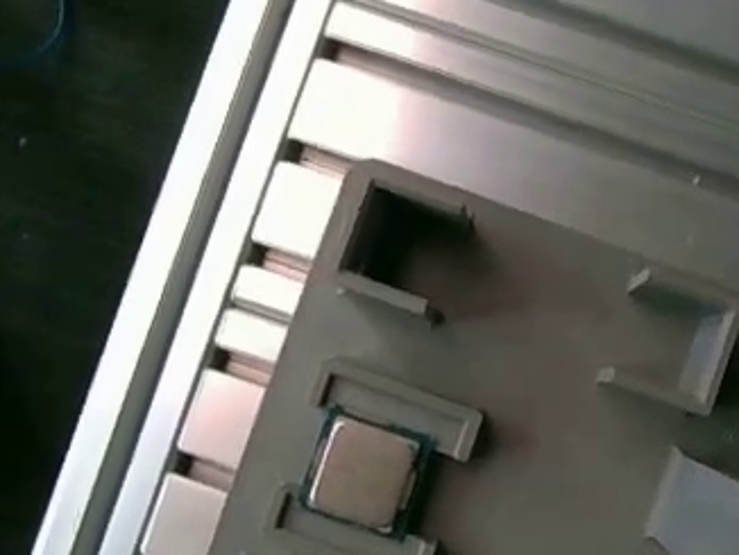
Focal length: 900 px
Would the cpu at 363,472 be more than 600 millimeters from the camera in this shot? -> nope
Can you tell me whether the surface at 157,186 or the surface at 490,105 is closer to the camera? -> the surface at 490,105
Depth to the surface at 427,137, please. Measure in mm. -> 328 millimeters
